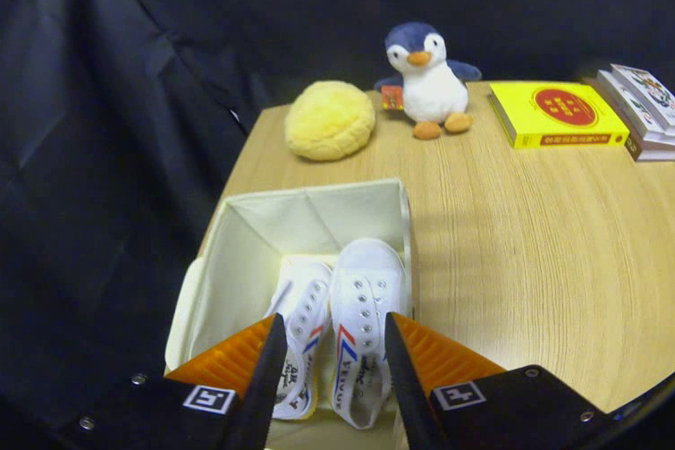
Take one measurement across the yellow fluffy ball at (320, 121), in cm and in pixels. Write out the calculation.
True size ≈ 15.8 cm
Endpoints: (284, 121), (375, 121)
Size in pixels = 375 - 284 = 91 px
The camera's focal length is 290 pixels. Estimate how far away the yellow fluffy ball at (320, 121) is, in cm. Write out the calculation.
Depth = focal length * true size / size in pixels = 290 * 15.8 / 91 = 50.4 cm
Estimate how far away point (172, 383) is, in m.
0.067
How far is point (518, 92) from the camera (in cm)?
46.5
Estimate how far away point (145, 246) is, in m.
0.744
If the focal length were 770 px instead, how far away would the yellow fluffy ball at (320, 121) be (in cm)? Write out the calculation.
Depth = focal length * true size / size in pixels = 770 * 15.8 / 91 = 133.7 cm
